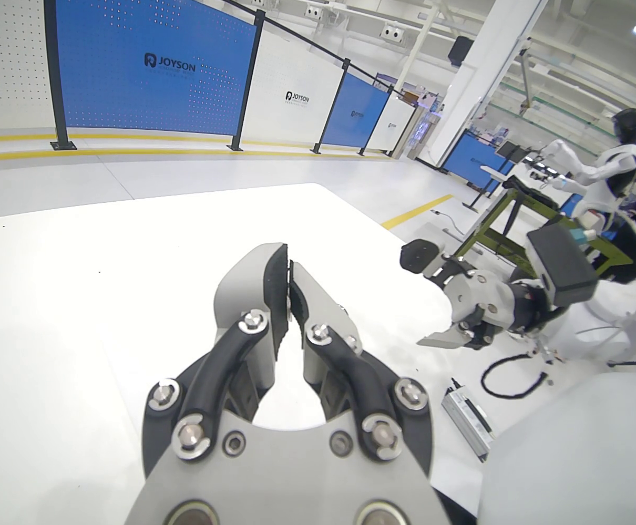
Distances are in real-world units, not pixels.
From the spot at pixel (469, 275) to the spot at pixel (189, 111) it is 98.6 in.
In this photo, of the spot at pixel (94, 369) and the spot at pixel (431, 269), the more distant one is the spot at pixel (431, 269).
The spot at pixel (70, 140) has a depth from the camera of 59.9 in.
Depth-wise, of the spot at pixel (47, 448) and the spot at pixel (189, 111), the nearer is the spot at pixel (47, 448).
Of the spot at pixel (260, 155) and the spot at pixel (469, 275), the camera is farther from the spot at pixel (260, 155).
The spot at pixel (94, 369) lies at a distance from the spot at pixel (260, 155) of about 107.7 in.
